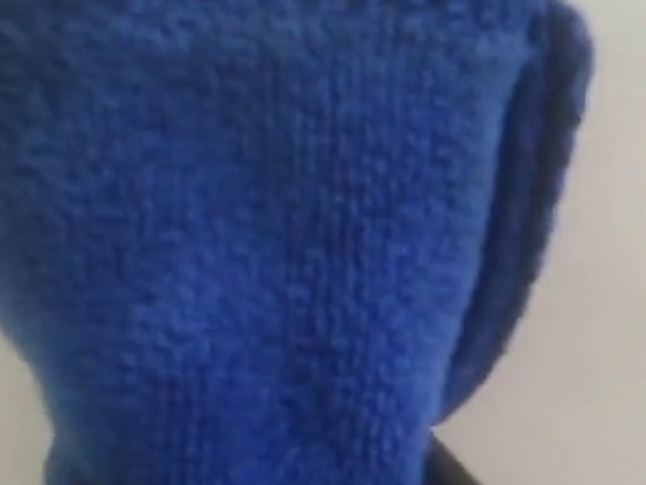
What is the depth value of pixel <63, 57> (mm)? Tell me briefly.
Maybe 75 mm.
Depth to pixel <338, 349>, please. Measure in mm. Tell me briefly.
86 mm.
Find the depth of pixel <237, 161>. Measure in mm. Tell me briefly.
Around 80 mm.
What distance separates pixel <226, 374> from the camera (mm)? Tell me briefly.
It's about 84 mm away.
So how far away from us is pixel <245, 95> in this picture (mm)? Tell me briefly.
It's about 78 mm away.
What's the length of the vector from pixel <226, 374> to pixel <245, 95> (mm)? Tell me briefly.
I get 25 mm.
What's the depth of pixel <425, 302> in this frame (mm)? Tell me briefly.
Its depth is about 89 mm.
